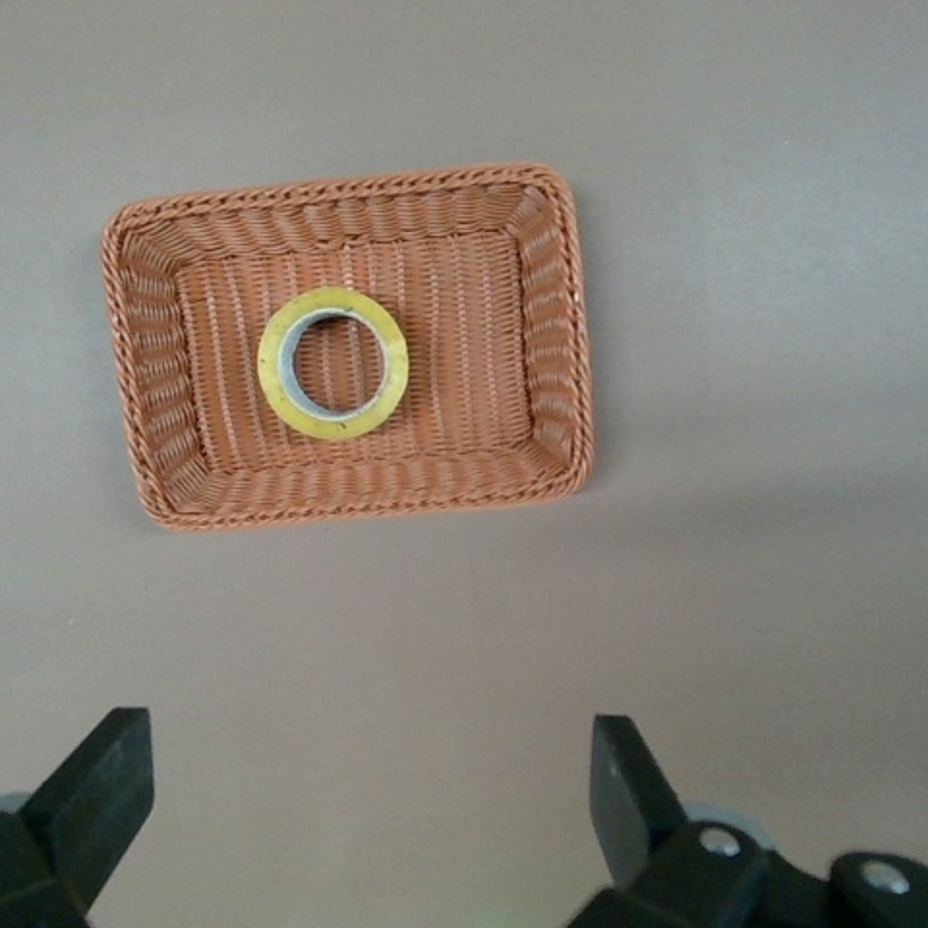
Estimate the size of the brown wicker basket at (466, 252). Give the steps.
Physical size ≈ 34.4 cm
Opposite edges: (118, 371), (584, 326)
Size in pixels = sqrt((584 - 118)^2 + (371 - 326)^2) = 468 px
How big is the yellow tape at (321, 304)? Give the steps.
Physical size ≈ 11.1 cm
Opposite edges: (332, 289), (332, 439)
Size in pixels = 439 - 289 = 150 px
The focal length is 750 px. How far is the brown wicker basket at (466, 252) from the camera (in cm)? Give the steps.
Depth = focal length * physical size / size in pixels = 750 * 34.4 / 468 = 55.1 cm
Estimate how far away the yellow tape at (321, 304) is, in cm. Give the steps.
Depth = focal length * physical size / size in pixels = 750 * 11.1 / 150 = 55.5 cm
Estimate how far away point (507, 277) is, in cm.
59.5
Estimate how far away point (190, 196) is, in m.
0.534
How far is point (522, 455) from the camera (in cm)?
60.2
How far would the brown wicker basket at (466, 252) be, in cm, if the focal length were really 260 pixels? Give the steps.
Depth = focal length * physical size / size in pixels = 260 * 34.4 / 468 = 19.1 cm
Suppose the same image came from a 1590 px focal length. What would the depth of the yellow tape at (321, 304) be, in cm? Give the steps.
Depth = focal length * physical size / size in pixels = 1590 * 11.1 / 150 = 117.7 cm
